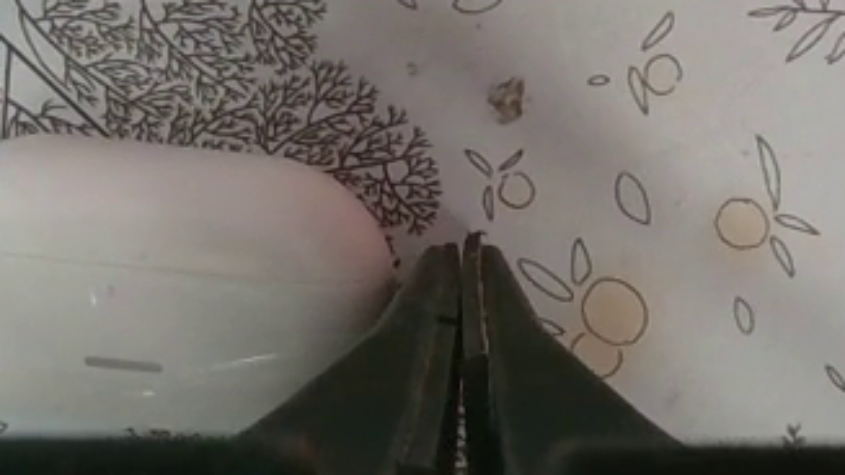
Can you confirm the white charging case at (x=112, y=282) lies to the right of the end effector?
No
